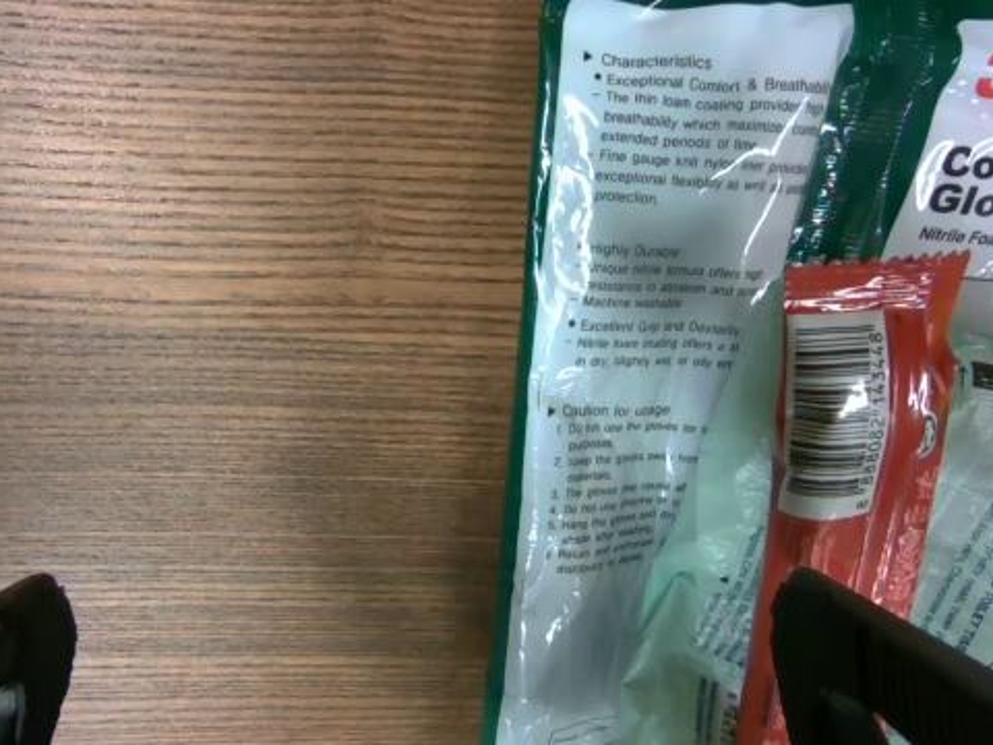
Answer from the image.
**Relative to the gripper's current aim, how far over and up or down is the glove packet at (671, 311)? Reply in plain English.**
For the TCP to aim directly at the glove packet at (671, 311), the required in-plane correction is 0.050 m to the right and 0.025 m up.

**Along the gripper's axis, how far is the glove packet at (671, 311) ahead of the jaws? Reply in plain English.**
Ignoring sideways offset, the glove packet at (671, 311) is ahead of the fingertips along the tool axis by 0.055 m.

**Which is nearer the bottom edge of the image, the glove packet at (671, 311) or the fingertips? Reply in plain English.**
The fingertips are nearer the bottom of the image than the glove packet at (671, 311).

